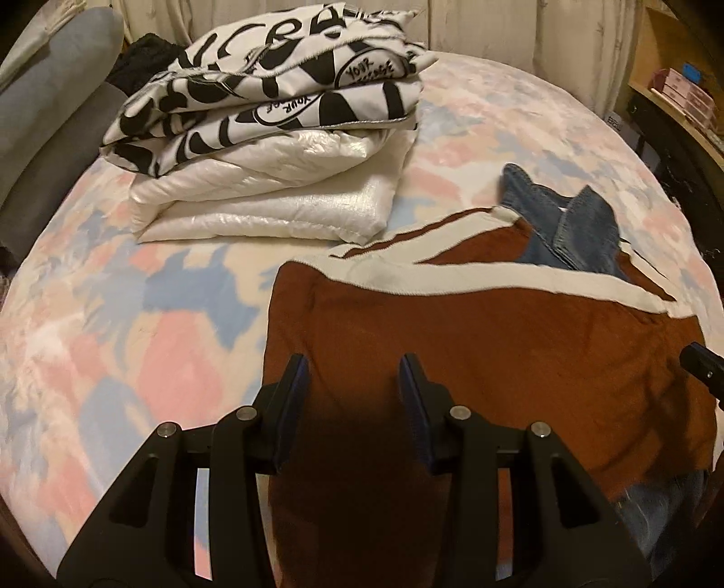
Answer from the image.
how far away is the brown garment at (x=498, y=353) from the camera in this shot
Report lengths in inches. Round it.

7

What's the z-distance of the point at (x=266, y=118) from the camera, in inches? Round it.

7

Please tell me the depth of the point at (x=155, y=221) as seen from the camera. Report lengths in inches. Round it.

10

Checking: how far is the point at (x=187, y=101) from my camera right now, in inches? Round it.

6

